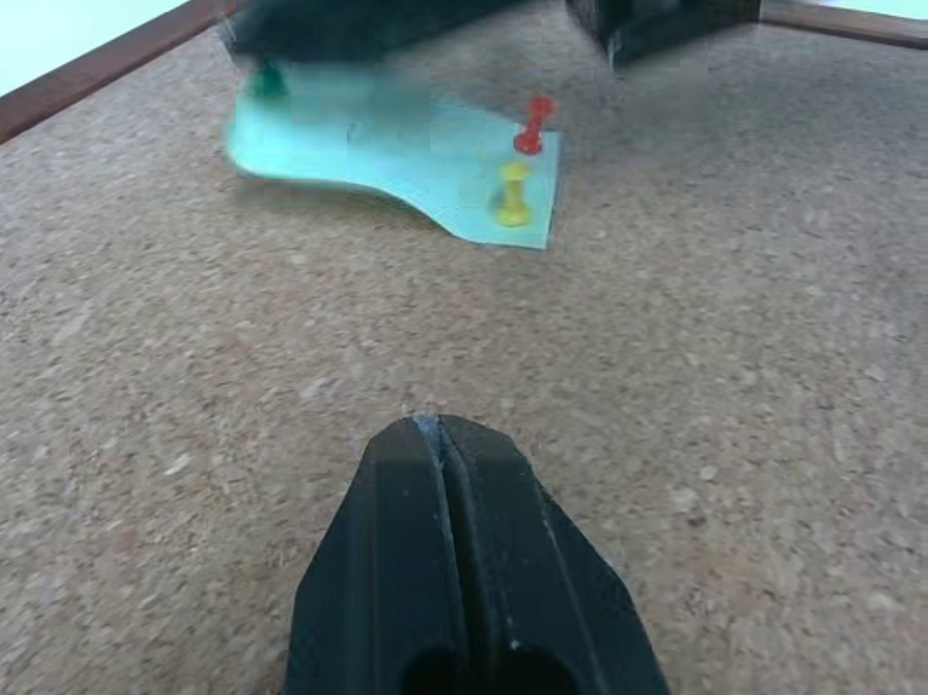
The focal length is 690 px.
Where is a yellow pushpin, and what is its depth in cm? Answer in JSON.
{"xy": [516, 215], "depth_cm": 15.0}
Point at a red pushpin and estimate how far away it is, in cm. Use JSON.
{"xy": [526, 142], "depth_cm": 16.8}
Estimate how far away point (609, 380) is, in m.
0.118
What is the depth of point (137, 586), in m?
0.094
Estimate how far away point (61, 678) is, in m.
0.086
